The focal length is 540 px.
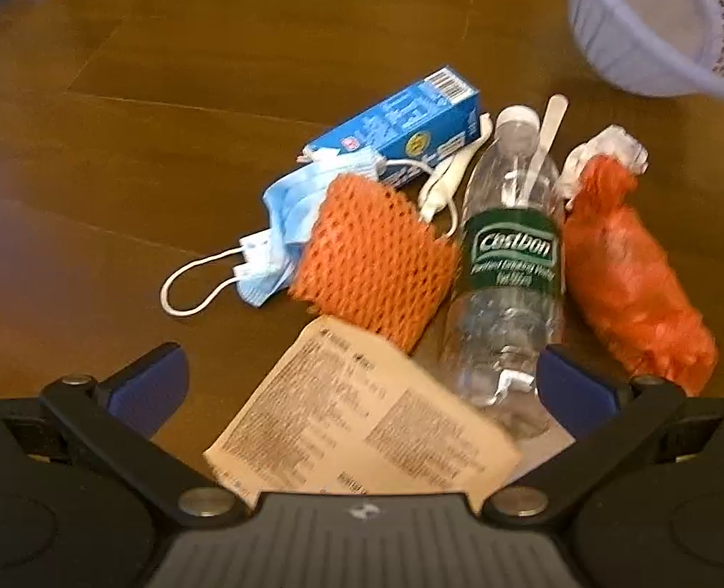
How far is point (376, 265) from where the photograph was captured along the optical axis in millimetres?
309

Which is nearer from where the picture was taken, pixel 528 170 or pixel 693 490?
pixel 693 490

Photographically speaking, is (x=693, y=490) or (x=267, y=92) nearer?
(x=693, y=490)

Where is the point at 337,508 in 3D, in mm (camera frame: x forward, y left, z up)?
(64, 3, -27)

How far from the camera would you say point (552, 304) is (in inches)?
10.47

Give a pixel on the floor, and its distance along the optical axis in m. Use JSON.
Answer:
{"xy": [163, 86], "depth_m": 0.467}

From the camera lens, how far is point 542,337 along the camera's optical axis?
0.847ft

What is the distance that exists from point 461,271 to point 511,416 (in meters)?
0.086

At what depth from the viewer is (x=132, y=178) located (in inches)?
16.17

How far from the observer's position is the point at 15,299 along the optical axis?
359 mm

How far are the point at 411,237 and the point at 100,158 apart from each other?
29.1cm

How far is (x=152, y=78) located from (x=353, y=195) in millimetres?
304

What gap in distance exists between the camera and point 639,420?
0.267ft

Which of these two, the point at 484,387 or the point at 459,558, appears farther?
the point at 484,387

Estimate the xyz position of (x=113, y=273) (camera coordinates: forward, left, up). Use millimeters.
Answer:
(367, 182, 11)

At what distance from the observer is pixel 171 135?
43.4 centimetres

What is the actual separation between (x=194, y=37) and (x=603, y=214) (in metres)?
0.445

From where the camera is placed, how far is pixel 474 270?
0.930 feet
